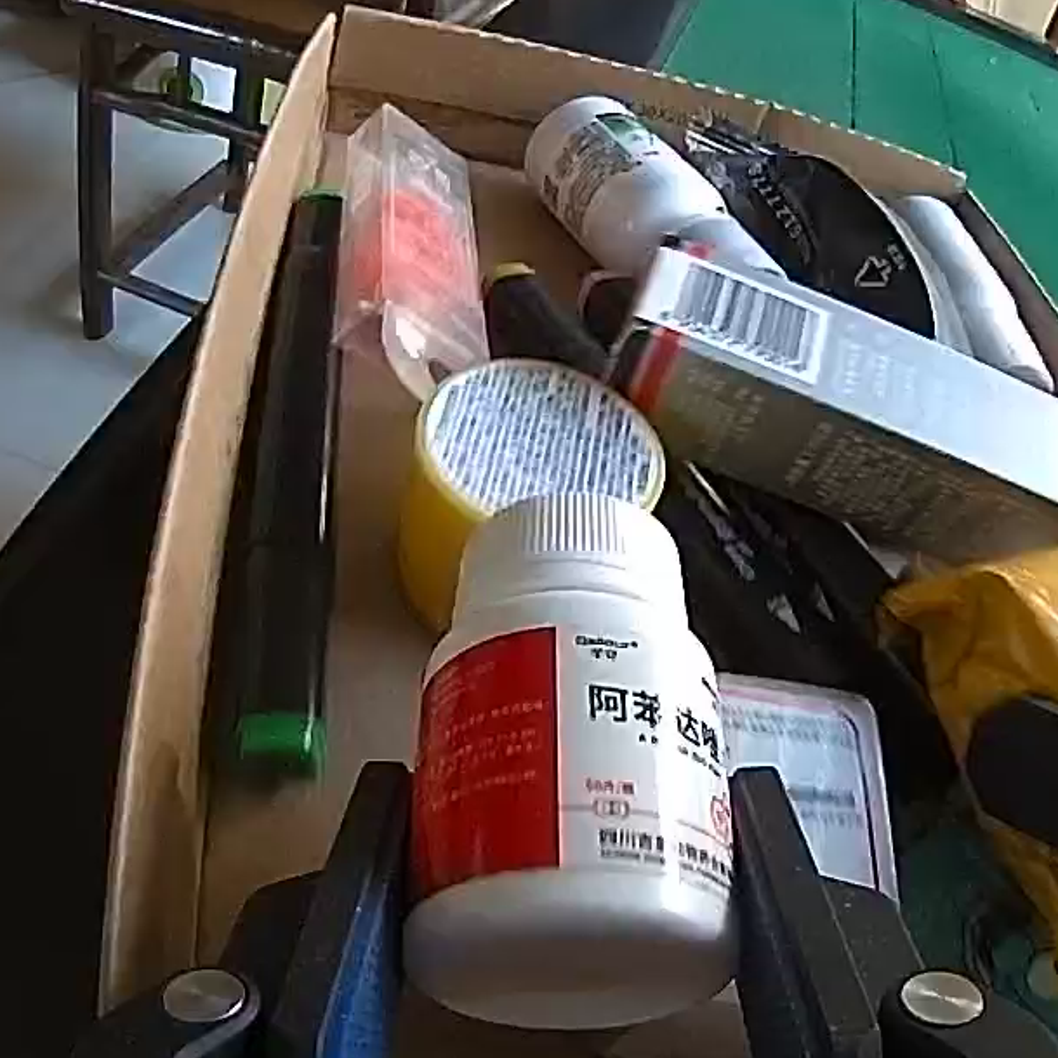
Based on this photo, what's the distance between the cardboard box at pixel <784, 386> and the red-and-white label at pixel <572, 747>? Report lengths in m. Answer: 0.093
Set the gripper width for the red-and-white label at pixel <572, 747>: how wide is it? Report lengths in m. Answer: 0.030
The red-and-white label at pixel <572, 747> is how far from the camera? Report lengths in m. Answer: 0.099
